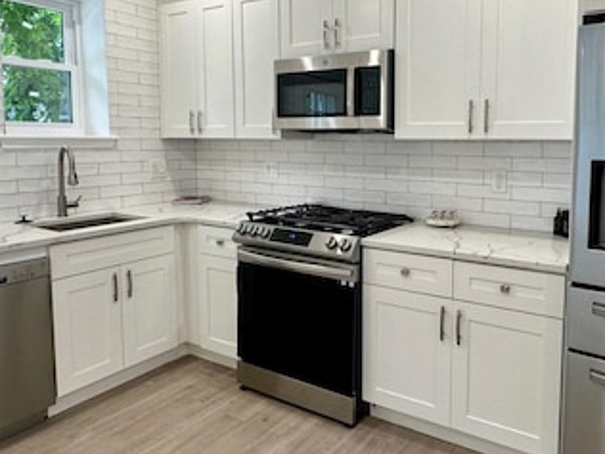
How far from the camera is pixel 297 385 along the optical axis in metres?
2.82

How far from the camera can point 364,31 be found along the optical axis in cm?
264

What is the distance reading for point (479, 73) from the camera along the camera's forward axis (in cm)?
228

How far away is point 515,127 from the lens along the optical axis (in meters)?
2.21

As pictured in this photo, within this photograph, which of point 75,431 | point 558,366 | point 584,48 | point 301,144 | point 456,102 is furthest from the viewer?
point 301,144

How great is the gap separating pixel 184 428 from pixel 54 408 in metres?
0.72

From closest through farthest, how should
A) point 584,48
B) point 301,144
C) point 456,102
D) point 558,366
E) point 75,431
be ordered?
1. point 584,48
2. point 558,366
3. point 456,102
4. point 75,431
5. point 301,144

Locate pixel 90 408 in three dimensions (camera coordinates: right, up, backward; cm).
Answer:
(-109, -95, -305)

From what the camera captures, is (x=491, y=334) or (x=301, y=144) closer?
(x=491, y=334)

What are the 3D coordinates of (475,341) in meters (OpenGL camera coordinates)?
(0.78, -0.50, -2.19)

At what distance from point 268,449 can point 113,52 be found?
8.78ft

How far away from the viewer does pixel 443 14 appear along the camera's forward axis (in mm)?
2341

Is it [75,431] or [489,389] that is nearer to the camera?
[489,389]

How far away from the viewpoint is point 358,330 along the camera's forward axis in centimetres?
257

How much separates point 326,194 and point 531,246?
58.9 inches

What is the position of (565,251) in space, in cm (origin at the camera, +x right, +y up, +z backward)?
(116, -11, -207)

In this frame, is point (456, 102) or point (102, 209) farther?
point (102, 209)

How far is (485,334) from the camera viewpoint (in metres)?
2.15

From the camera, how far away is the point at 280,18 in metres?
3.00

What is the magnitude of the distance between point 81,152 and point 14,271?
3.52ft

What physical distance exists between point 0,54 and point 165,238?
137 centimetres

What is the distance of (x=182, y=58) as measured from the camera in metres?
3.64

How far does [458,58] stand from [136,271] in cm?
218
